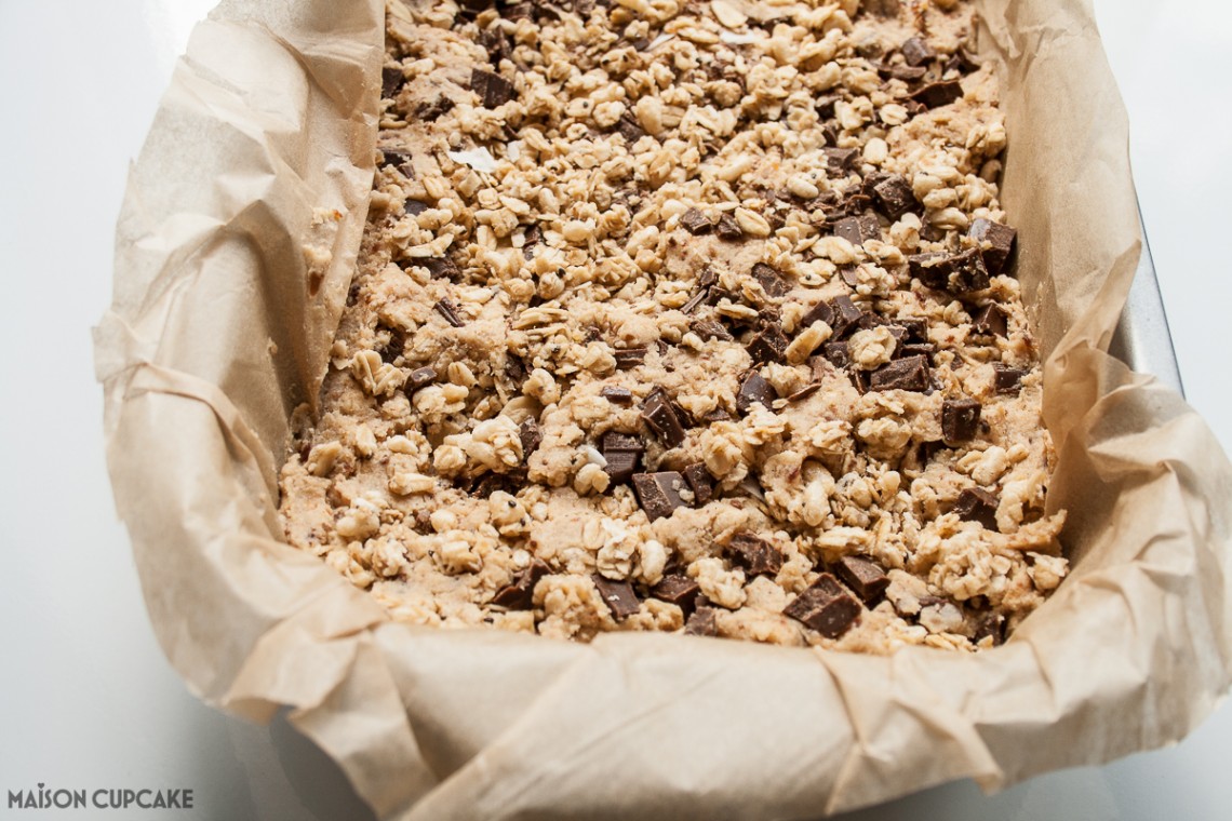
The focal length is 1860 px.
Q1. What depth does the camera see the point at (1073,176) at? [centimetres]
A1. 43.2 centimetres

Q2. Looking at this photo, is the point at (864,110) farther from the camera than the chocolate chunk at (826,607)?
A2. Yes

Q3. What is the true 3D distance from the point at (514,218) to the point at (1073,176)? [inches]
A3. 5.2 inches

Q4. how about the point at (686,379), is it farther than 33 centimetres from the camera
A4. Yes

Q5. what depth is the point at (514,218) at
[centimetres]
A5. 45.4 centimetres

